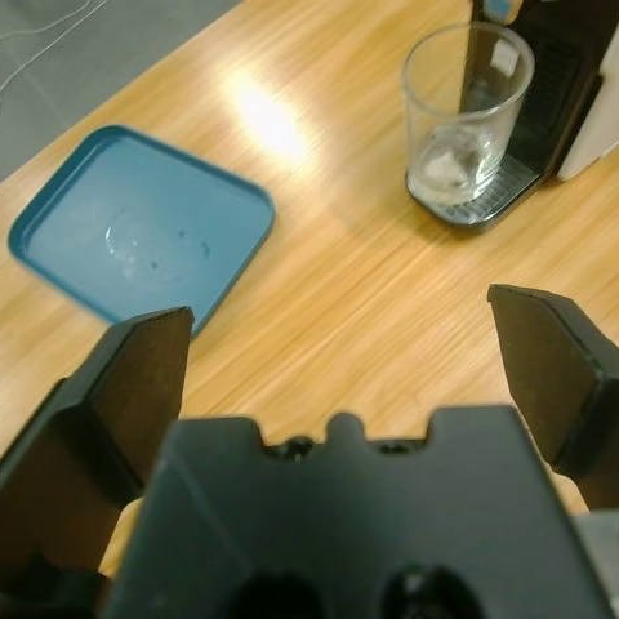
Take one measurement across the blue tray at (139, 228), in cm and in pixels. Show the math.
Real span ≈ 16.8 cm
Opposite edges: (86, 306), (191, 156)
Span in pixels = sqrt((191 - 86)^2 + (306 - 156)^2) = 183 px
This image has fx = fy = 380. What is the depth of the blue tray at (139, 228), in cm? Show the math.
Distance = focal length * real span / span in pixels = 380 * 16.8 / 183 = 34.9 cm
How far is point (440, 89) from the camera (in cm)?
26.4
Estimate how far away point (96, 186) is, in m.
0.376
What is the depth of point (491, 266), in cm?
29.2
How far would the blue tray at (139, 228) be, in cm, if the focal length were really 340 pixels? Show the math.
Distance = focal length * real span / span in pixels = 340 * 16.8 / 183 = 31.2 cm
